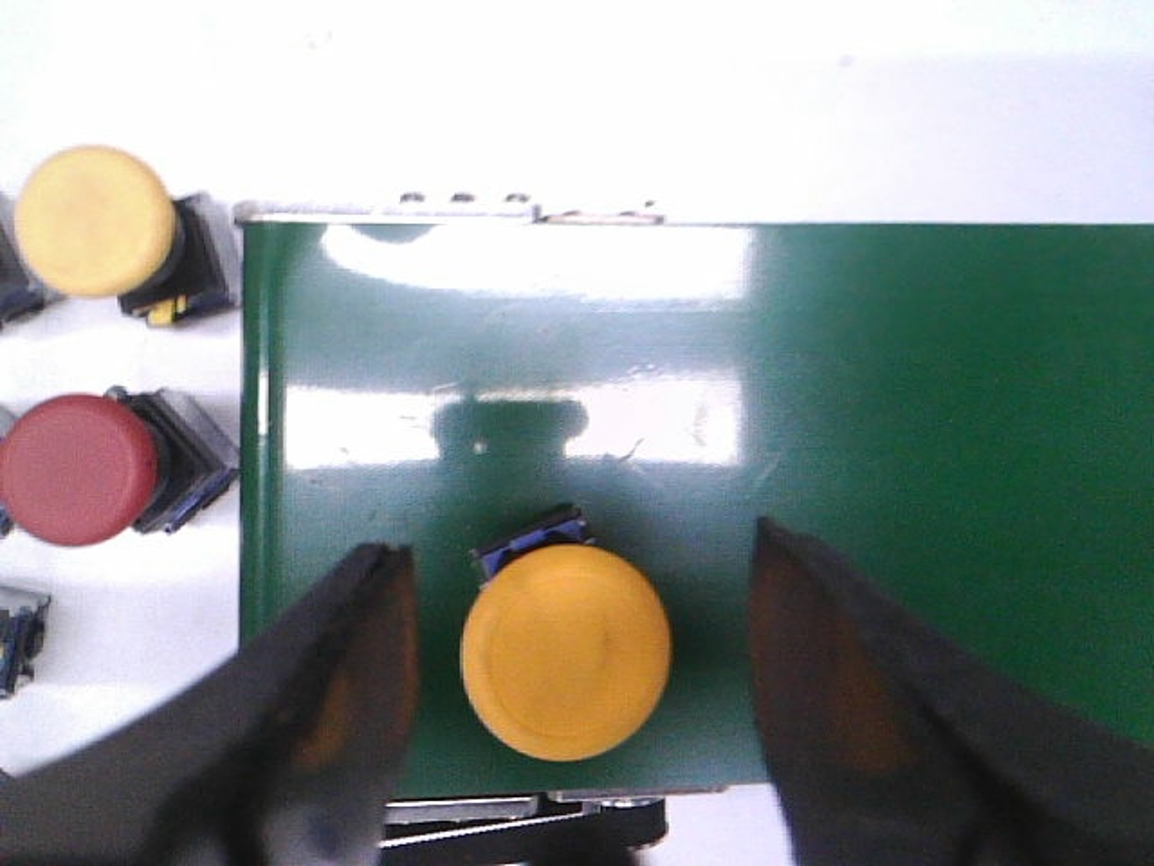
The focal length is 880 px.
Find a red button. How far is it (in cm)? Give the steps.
Location: (78, 459)
Opposite edges: (79, 396), (79, 543)
Apparent span = 543 - 396 = 147 px
Physical span ≈ 3.7 cm
Distance from the camera = focal length * physical span / apparent span = 880 * 3.7 / 147 = 22.1 cm
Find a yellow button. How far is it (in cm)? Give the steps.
Location: (567, 641)
Opposite edges: (566, 545), (566, 760)
Apparent span = 760 - 545 = 215 px
Physical span ≈ 4.3 cm
Distance from the camera = focal length * physical span / apparent span = 880 * 4.3 / 215 = 17.6 cm
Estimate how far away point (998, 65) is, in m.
0.312
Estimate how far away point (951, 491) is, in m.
0.239
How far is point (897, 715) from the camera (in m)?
0.082
